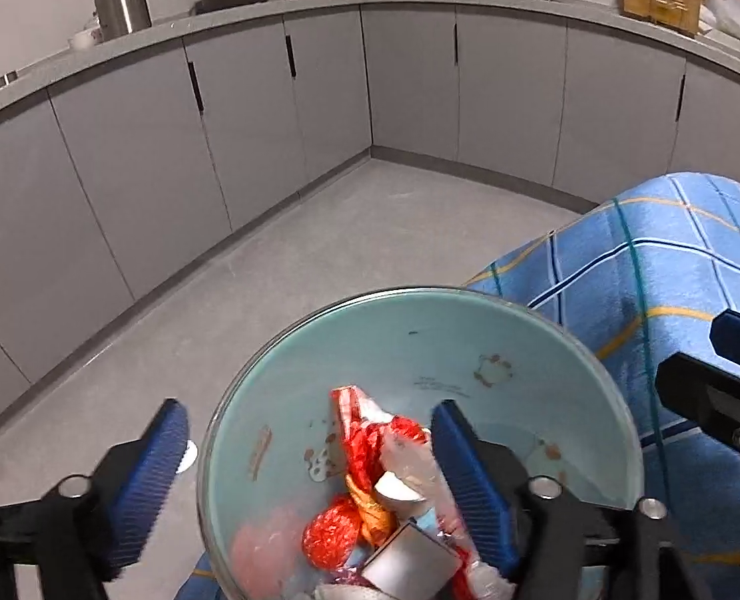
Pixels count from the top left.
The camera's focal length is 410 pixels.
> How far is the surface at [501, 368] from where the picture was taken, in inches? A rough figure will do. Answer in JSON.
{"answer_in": 11}
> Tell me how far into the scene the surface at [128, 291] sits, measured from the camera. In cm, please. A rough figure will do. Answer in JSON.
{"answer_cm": 101}
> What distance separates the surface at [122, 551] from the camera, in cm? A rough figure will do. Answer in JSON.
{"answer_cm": 6}
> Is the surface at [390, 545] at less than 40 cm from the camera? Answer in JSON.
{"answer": true}
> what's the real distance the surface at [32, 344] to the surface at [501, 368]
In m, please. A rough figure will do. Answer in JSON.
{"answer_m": 1.06}
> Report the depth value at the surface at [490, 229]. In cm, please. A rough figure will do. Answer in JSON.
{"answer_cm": 139}
